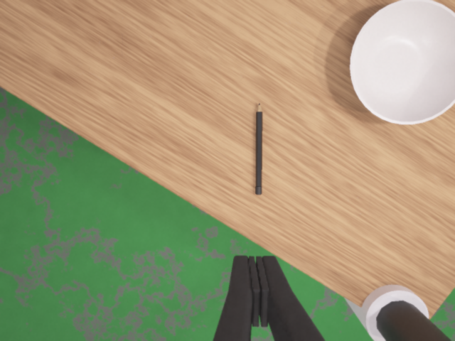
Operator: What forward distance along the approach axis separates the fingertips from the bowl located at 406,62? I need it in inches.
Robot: 12.2
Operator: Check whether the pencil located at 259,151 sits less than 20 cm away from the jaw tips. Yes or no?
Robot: no
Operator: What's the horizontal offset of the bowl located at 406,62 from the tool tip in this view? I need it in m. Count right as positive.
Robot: 0.225
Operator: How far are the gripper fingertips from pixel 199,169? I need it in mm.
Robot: 313
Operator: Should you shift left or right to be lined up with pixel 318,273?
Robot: right
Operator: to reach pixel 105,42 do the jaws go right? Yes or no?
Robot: no
